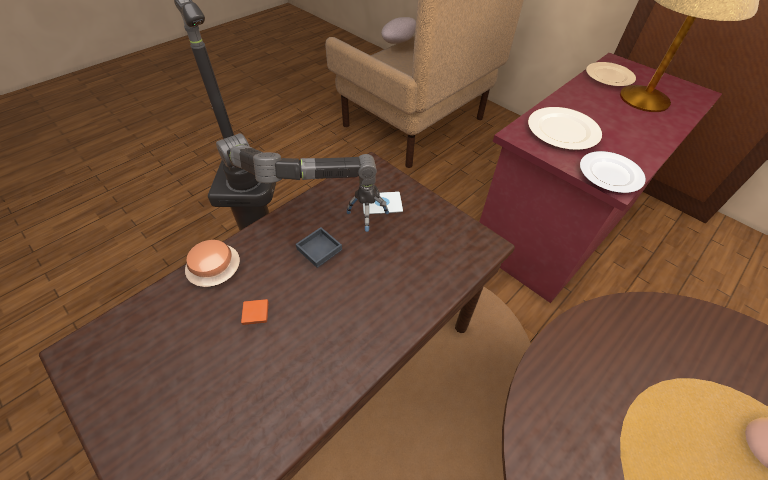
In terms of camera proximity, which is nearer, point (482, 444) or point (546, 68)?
point (482, 444)

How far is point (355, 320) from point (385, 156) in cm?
207.7

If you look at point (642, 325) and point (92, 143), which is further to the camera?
point (92, 143)

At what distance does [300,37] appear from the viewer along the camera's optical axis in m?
4.637

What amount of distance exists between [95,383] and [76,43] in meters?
4.150

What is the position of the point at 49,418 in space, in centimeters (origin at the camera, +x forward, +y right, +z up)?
(195.9, -164.6, -87.8)

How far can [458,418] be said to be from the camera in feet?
6.494

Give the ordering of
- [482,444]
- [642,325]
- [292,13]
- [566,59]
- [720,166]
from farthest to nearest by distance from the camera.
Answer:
[292,13] > [566,59] > [720,166] > [482,444] > [642,325]

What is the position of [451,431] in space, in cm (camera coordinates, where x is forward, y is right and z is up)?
(194.1, 32.9, -93.4)

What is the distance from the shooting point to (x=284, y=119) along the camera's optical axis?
3594 millimetres

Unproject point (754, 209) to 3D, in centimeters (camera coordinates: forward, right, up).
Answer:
(278.4, 259.2, 21.3)

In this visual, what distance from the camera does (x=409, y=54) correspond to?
10.919 ft

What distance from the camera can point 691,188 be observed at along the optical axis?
2.805 metres

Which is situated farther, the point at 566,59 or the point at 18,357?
the point at 566,59

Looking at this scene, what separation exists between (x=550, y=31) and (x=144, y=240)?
3367 millimetres

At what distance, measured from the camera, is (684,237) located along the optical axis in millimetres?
2787

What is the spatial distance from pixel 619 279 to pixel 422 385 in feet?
4.852

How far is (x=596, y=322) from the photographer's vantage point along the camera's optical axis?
5.217ft

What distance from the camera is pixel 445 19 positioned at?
2.330m

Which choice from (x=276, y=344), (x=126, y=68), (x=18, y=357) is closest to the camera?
(x=276, y=344)

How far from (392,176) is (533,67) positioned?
2179 mm

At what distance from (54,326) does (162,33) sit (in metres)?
3.580

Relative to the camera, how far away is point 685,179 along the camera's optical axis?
2.801 meters
